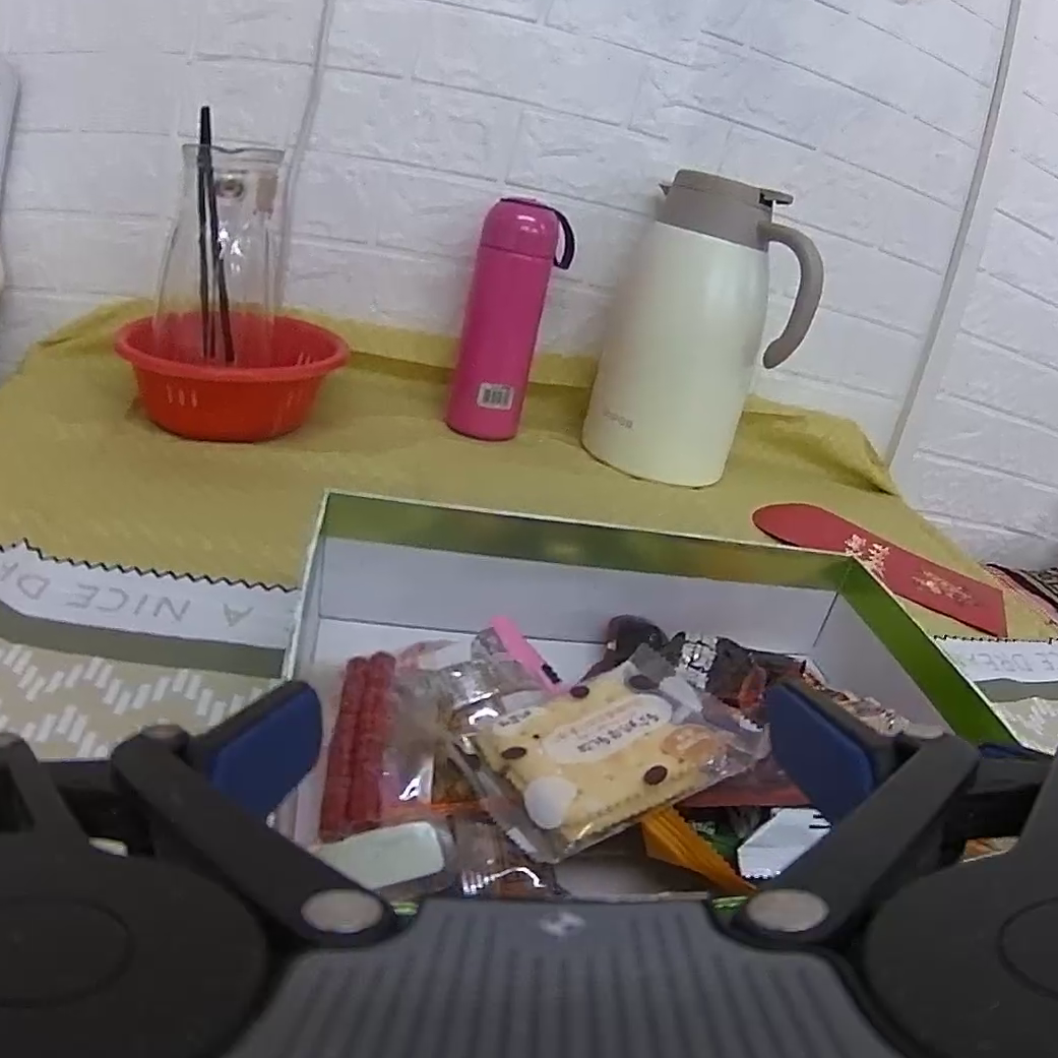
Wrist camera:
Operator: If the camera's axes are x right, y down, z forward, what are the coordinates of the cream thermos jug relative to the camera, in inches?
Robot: (4.1, -5.2, 23.6)
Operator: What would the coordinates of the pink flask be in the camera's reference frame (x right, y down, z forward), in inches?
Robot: (-2.1, -6.0, 23.7)
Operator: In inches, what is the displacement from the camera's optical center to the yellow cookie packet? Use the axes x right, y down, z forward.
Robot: (0.4, 3.2, 9.1)
